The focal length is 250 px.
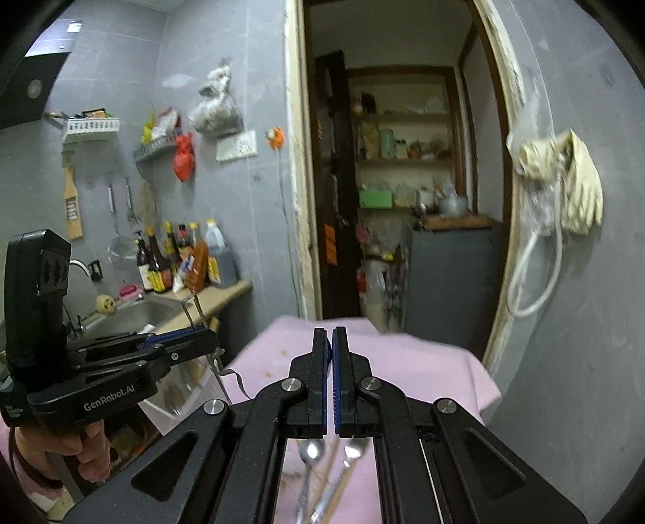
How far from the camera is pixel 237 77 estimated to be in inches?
25.94

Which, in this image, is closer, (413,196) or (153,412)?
(153,412)

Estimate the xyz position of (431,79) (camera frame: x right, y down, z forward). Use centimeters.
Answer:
(87.3, -156.5, 141.5)

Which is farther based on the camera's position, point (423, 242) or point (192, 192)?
point (423, 242)

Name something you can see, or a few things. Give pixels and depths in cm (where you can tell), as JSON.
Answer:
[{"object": "fork", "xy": [355, 448], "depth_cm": 29.1}, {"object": "steel sink", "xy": [137, 315], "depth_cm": 79.2}, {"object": "peeler", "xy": [194, 308]}, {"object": "steel spoon", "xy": [311, 450], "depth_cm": 28.7}]

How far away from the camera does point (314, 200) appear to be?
2.687 ft

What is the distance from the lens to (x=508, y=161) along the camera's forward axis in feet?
1.87

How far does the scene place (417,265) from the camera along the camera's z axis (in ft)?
3.50

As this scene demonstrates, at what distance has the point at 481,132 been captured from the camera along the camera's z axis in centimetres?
115.3

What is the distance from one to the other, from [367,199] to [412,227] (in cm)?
77.2

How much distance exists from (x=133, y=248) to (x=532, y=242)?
4.767ft

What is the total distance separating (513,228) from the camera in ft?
1.99

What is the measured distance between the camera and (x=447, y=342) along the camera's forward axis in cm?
115.3

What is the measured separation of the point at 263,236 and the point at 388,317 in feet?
4.19

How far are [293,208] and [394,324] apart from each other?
1361 mm

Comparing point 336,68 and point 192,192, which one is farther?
point 336,68

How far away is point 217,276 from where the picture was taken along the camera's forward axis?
84.6 centimetres

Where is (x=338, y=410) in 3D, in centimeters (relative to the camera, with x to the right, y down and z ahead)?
(0.5, 4.4, 7.1)
